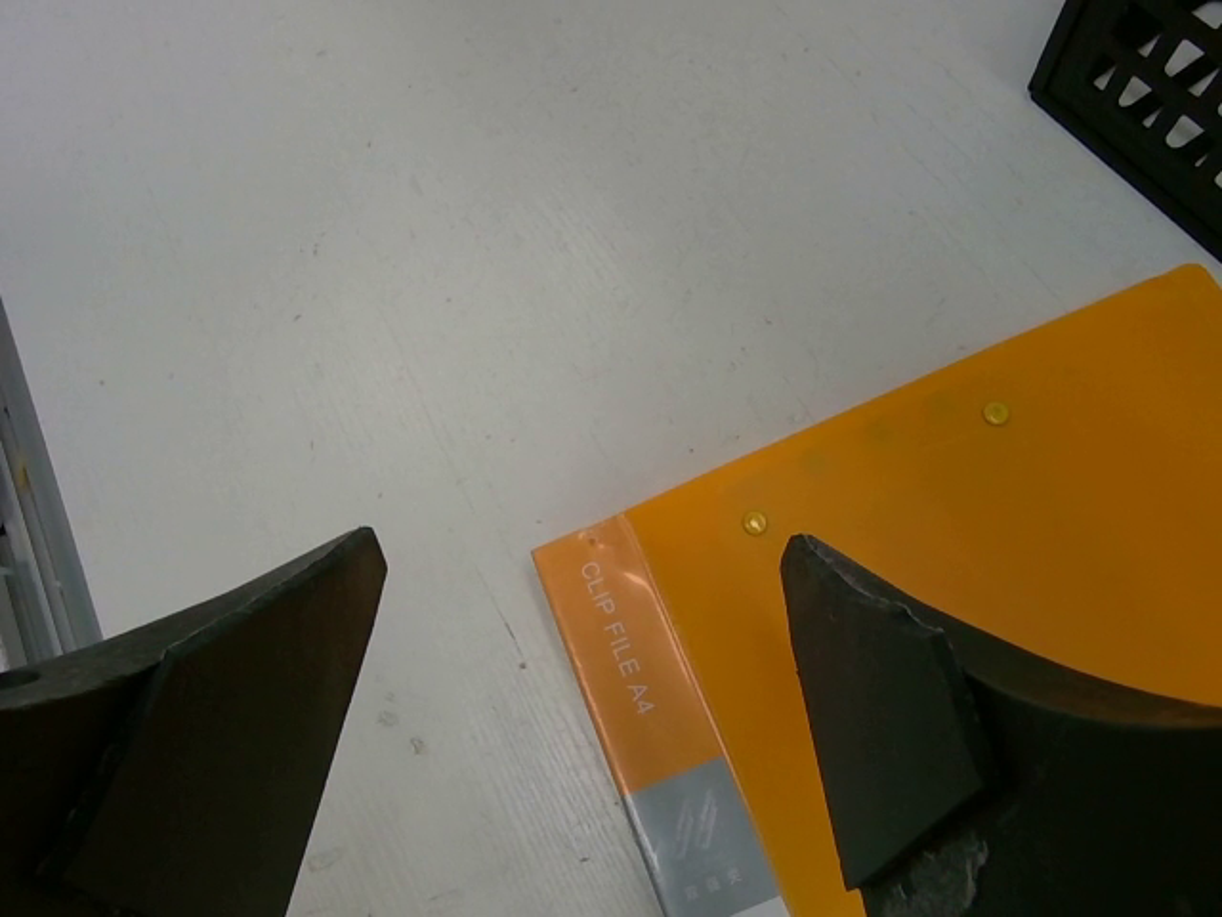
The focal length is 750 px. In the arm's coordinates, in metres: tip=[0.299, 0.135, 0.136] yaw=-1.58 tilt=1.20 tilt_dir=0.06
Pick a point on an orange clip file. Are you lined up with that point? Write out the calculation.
Orange clip file: pixel (915, 572)
Where the gripper would land if lowered straight down: (653, 612)
Gap right in the image ≈ 0.085 m
Gap up in the image ≈ 0.012 m
Image right, in the arm's axes = (cos(yaw), sin(yaw)) = (cos(-1.58), sin(-1.58)) = (-0.009, -1.000)
Image up, in the arm's axes = (-sin(yaw), cos(yaw)) = (1.000, -0.009)
Move = gap right × image right + gap up × image up = 0.085 × (-0.009, -1.000) + 0.012 × (1.000, -0.009) = (0.011, -0.085) m
New position = tip + move = (0.299, 0.135) + (0.011, -0.085) = (0.310, 0.050) m
Length of the move = √(0.011² + (-0.085)²) = 0.086 m
Lined up (within 0.02 m)? 0.086 ≥ 0.02, so no
